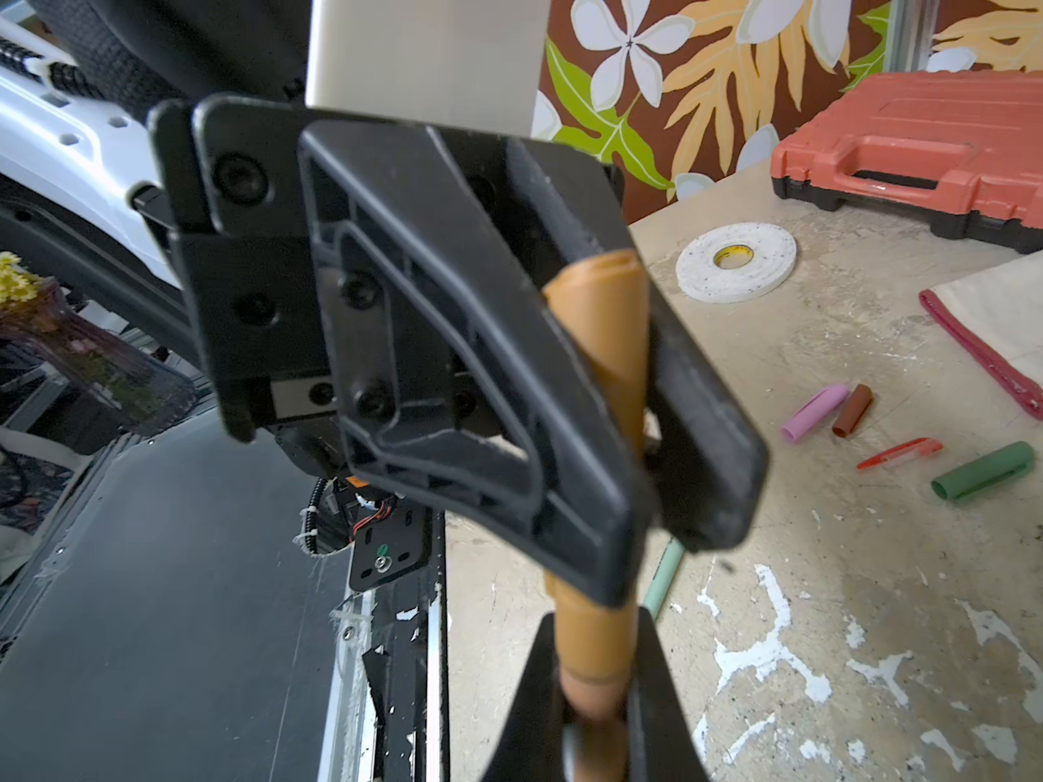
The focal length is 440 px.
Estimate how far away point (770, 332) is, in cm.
40.1
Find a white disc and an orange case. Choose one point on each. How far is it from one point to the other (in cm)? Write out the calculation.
White disc: pixel (712, 283), depth ≈ 45.5 cm
Orange case: pixel (998, 150), depth ≈ 36.5 cm
Gap across the image ≈ 22.8 cm
Depth gap = 45.5 − 36.5 = 9.0 cm
Total distance = √(gap across the image² + depth gap²) = √(22.8² + 9.0²) = 24.5 cm
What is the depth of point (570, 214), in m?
0.07
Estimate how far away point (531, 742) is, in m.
0.06
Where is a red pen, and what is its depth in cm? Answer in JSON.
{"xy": [925, 446], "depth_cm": 28.8}
